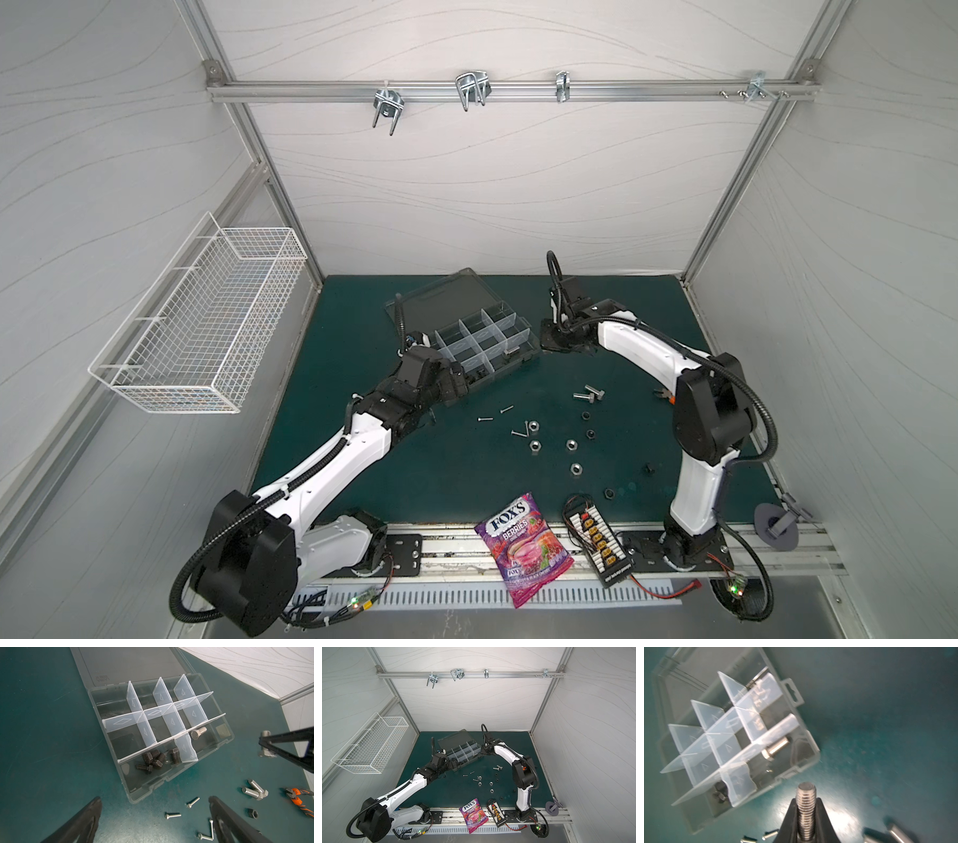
The Euclidean distance from the matching silver bolt at [198, 733] to the organizer box at [139, 784] measures 7.2 in.
From the viewpoint of this photo, the matching silver bolt at [198, 733] is 11.0 in away.
Measured from the camera, the bowed divider at [185, 748] is 9.4 in away.
In camera coordinates, the organizer box at [139, 784] has a depth of 8.6 in.
Pixel [113, 718] sits 7.2 in from the camera.
